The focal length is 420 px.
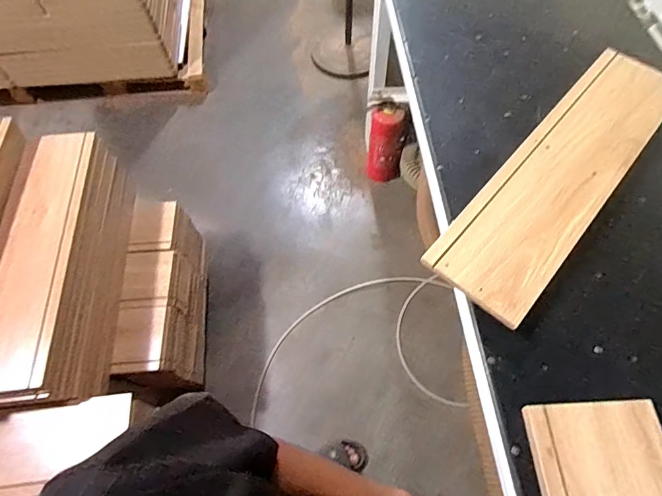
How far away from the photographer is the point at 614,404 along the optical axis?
0.568 metres

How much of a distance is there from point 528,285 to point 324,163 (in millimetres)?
1362

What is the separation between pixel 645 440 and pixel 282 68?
2.086 metres

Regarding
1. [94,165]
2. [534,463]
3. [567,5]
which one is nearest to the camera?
[534,463]

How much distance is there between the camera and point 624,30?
93.2 centimetres

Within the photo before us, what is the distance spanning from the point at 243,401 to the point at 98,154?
34.96 inches

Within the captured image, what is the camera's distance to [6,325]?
0.902 m

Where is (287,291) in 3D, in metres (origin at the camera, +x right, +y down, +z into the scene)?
(-0.167, 0.168, 1.648)

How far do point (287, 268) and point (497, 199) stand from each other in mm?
1087

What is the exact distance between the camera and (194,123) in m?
2.032

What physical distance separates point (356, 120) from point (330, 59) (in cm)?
41.9

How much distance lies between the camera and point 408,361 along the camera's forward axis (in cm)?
151.3

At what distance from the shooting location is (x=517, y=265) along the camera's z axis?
26.16 inches

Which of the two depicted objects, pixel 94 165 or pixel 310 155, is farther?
pixel 310 155

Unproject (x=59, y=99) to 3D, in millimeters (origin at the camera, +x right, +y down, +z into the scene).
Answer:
(-1248, -682, 1982)

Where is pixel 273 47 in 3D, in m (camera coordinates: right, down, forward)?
(-0.297, -1.047, 2.216)

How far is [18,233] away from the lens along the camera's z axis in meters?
0.981

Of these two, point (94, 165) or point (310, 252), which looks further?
point (310, 252)

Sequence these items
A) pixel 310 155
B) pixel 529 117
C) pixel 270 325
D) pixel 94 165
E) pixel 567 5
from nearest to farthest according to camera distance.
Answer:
pixel 529 117, pixel 567 5, pixel 94 165, pixel 270 325, pixel 310 155

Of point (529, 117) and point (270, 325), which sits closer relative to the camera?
point (529, 117)

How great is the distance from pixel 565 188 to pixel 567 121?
16.2 centimetres

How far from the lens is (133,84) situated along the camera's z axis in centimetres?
209.4

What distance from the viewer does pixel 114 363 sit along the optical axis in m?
1.064
